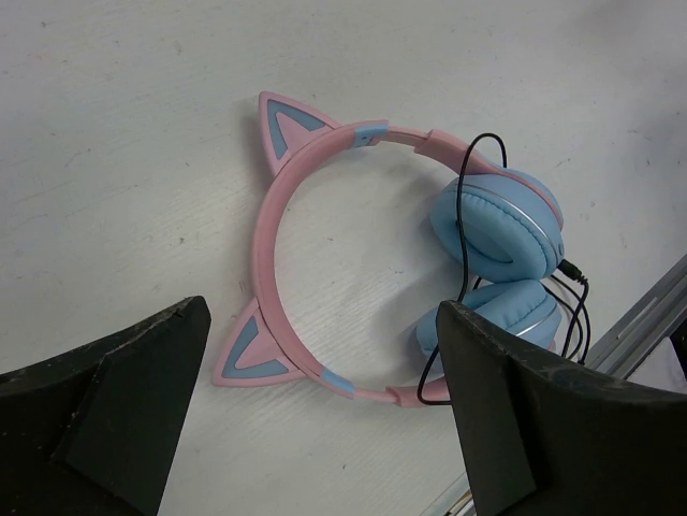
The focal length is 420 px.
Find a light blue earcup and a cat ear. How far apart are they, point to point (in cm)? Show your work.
Light blue earcup: pixel (519, 306), depth ≈ 24.7 cm
Cat ear: pixel (290, 124), depth ≈ 25.1 cm
Offset in the image plane ≈ 17.3 cm
Depth offset = 25.1 - 24.7 = 0.4 cm
Distance = √(offset in the image plane² + depth offset²) = √(17.3² + 0.4²) = 17.3 cm
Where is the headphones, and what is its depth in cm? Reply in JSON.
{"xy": [511, 212], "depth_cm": 25.2}
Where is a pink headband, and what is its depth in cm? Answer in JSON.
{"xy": [263, 354], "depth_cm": 23.5}
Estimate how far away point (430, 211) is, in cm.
29.3
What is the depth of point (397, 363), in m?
0.297
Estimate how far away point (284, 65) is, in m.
0.283
